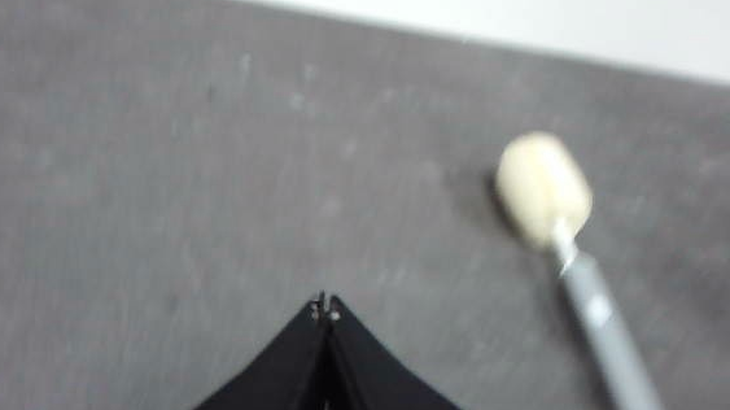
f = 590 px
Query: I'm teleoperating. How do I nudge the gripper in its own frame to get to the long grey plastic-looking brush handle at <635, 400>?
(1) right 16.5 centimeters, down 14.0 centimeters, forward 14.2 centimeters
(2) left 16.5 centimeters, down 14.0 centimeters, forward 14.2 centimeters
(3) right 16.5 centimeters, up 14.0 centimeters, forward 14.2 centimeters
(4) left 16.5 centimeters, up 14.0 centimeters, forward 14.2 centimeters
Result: (1) right 16.5 centimeters, down 14.0 centimeters, forward 14.2 centimeters
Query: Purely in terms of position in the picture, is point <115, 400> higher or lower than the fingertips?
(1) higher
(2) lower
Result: (2) lower
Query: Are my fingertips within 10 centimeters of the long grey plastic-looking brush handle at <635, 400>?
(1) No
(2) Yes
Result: (1) No
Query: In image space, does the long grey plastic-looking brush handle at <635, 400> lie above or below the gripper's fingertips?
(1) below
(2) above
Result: (1) below
